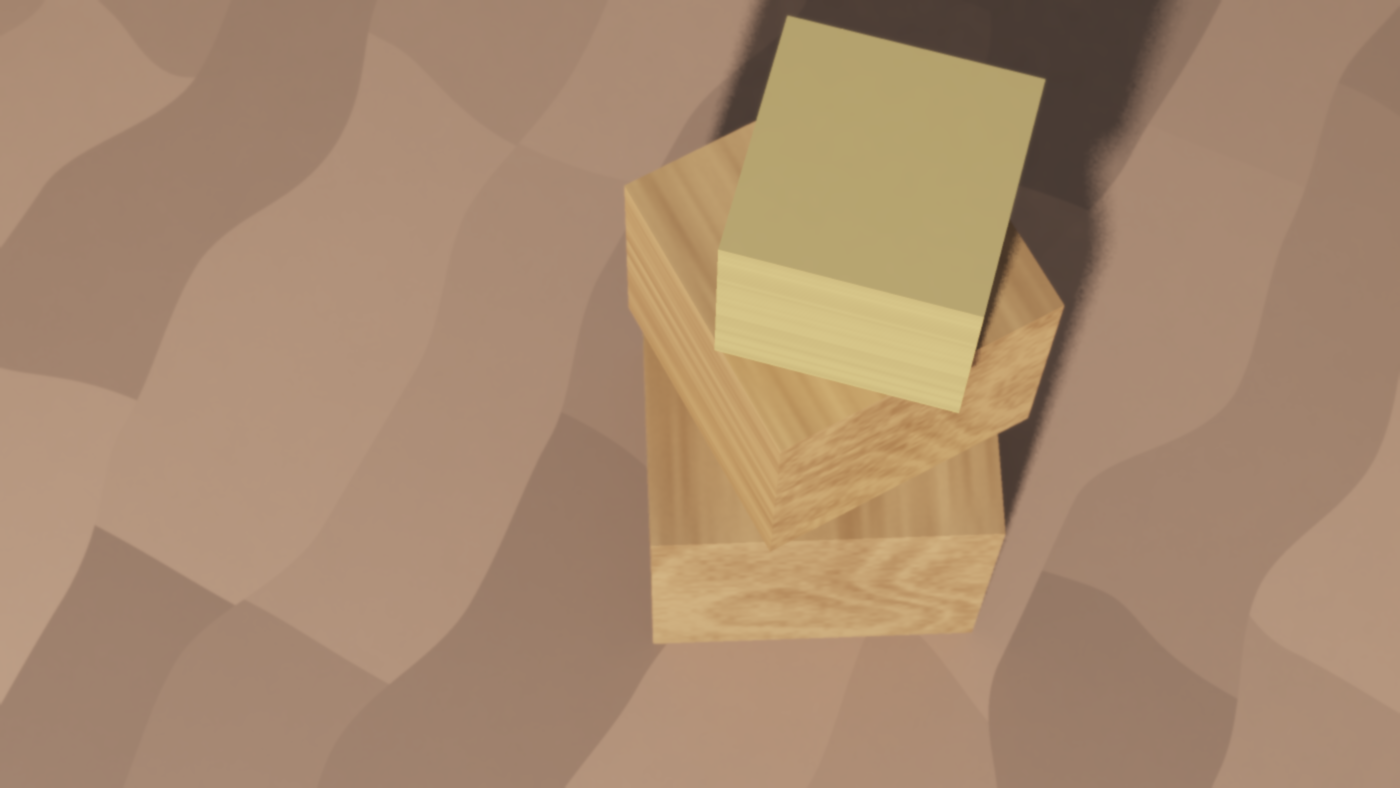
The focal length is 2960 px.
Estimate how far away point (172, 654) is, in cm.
41.1
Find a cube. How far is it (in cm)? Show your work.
Position in the image: (872, 212)
Endpoints: (826, 378), (912, 46)
Size in the image = sqrt((912 - 826)^2 + (378 - 46)^2) = 343 px
Real size: about 4.0 cm
Distance from the camera = focal length * real size / size in the image = 2960 * 4.0 / 343 = 34.5 cm
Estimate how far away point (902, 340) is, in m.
0.32
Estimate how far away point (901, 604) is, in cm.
39.9
